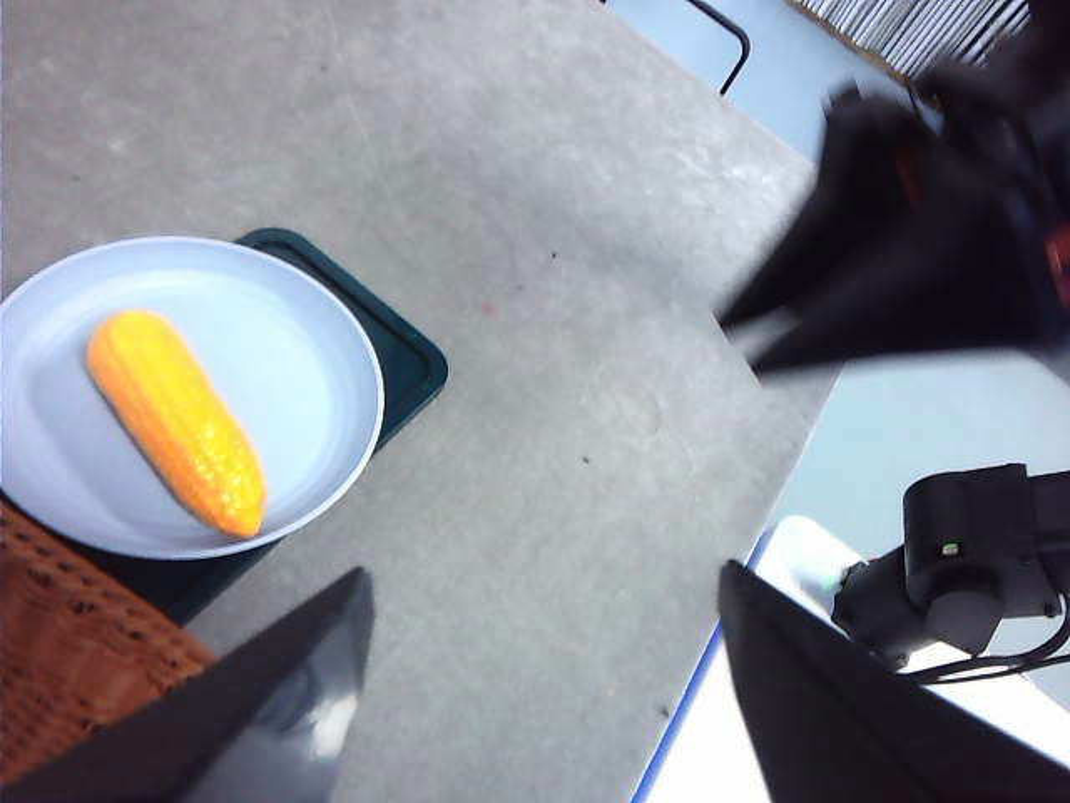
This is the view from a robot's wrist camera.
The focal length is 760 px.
I'm curious how long the corn is. I need it in metres. A rough figure will do.
Answer:
0.14
Measure the straight-line distance from the basket located at (59,643) to the corn located at (176,420). I need it in metres. A rough figure will do.
Answer:
0.12
Please tell me whether the black tray or the basket is farther from the camera.
Answer:
black tray
Give me the depth of the corn. I need it in metres. A rough figure will do.
Answer:
0.39
